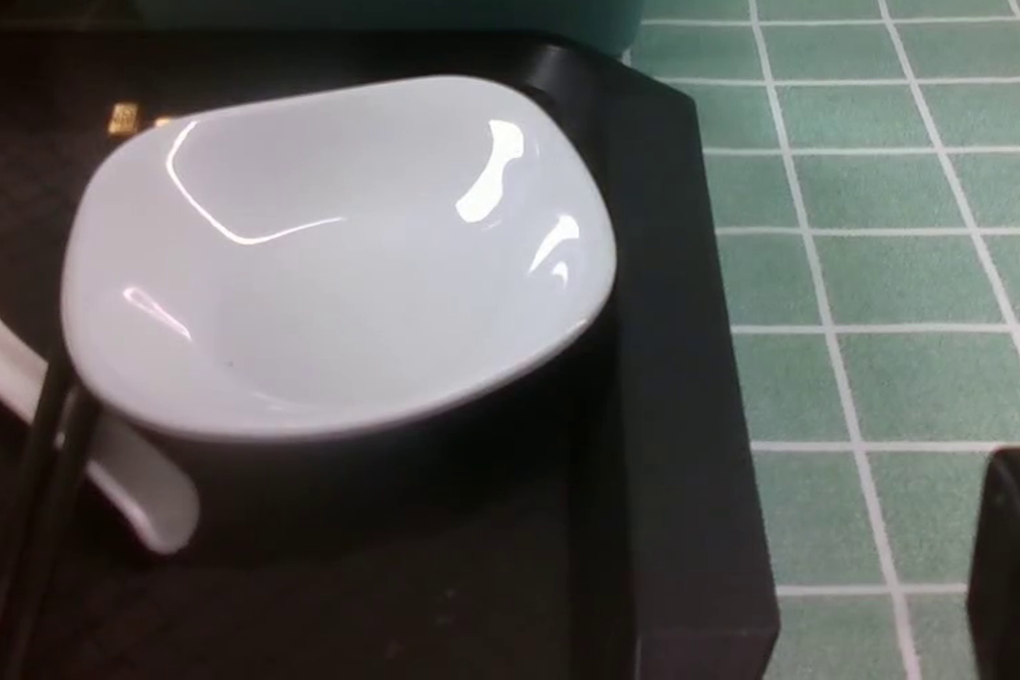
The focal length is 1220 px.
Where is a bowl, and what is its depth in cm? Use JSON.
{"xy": [339, 246], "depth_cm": 33.4}
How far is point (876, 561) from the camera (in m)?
0.270
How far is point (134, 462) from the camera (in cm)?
26.8
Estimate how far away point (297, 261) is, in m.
0.329
